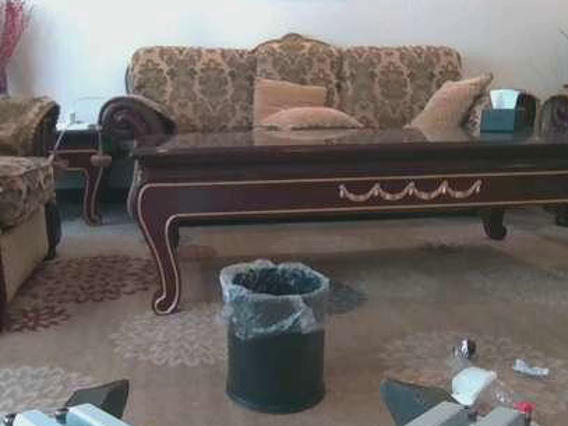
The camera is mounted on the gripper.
The distance between the camera and the trash near column 473, row 383 comes out to 1.17 m.
The distance from the camera to pixel column 299, row 111 is 2.99 m.
In this photo, of pixel column 539, row 351 and the bin near column 275, row 340, the one closer to the camera is the bin near column 275, row 340.
Between pixel column 563, row 264 and the table near column 392, row 152, the one lying at greater depth is pixel column 563, row 264.
The direct distance between the table near column 392, row 152 and the trash near column 473, row 383 works out to 0.76 m.
In camera coordinates, pixel column 21, row 152 has a depth of 2.02 m.
The camera sees pixel column 539, row 92 at a depth of 4.02 m.
